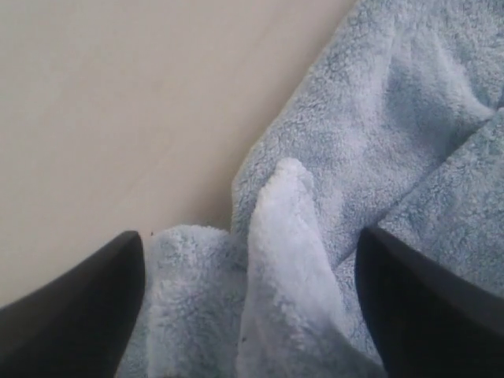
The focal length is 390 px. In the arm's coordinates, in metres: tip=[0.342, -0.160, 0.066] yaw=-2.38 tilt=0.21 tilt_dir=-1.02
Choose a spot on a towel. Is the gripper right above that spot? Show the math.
Towel: at (386, 139)
Where the gripper would land: (246, 210)
Error right in the image ~ 0.066 m
Error up in the image ~ 0.037 m
Image right, in the arm's axes = (cos(yaw), sin(yaw)) = (cos(-2.38), sin(-2.38)) = (-0.724, -0.690)
Image up, in the arm's axes = (-sin(yaw), cos(yaw)) = (0.690, -0.724)
Move = error right * image right + error up * image up = 0.066 * (-0.724, -0.690) + 0.037 * (0.690, -0.724) = (-0.022, -0.072) m
New position = tip + move = (0.342, -0.160) + (-0.022, -0.072) = (0.320, -0.232) m
Distance to move = sqrt((-0.022)**2 + (-0.072)**2) = 0.075 m
Lined up (within 0.02 m)? 0.075 >= 0.02, so no
